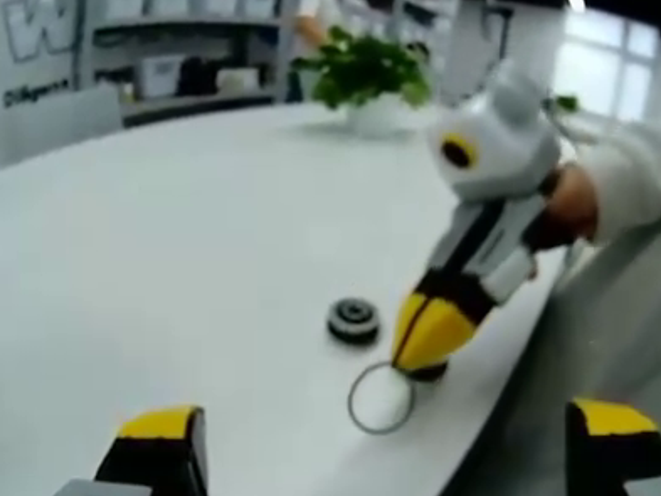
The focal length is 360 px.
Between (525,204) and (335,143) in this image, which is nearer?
(525,204)

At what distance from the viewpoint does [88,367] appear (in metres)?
0.23

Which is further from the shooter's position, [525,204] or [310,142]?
[310,142]

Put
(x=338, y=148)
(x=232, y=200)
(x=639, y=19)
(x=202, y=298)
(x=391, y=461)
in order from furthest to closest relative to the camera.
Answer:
(x=639, y=19) → (x=338, y=148) → (x=232, y=200) → (x=202, y=298) → (x=391, y=461)

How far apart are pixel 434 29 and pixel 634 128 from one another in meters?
4.53

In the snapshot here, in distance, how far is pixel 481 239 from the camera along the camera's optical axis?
0.23 metres

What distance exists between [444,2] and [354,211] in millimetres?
4608

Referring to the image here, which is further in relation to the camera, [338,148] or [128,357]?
[338,148]

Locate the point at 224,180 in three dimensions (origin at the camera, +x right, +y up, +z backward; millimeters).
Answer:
(-184, 114, -591)

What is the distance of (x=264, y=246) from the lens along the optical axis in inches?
15.93

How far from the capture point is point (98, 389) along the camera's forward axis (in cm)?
21.3

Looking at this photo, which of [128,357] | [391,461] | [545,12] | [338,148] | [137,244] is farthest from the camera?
[545,12]

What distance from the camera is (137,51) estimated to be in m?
2.07

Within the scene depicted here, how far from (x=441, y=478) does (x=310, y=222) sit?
0.35m

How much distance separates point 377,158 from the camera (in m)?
0.76

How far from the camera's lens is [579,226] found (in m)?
0.22

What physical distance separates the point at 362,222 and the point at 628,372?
362mm

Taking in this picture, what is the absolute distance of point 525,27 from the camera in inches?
151.29

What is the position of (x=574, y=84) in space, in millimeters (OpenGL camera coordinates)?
(3228, 2243, -3643)

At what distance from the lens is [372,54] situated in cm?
81.6

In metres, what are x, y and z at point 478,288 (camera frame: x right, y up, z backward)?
(0.082, -0.023, -0.186)

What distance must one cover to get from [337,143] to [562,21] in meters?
5.01

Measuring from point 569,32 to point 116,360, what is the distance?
5587 mm
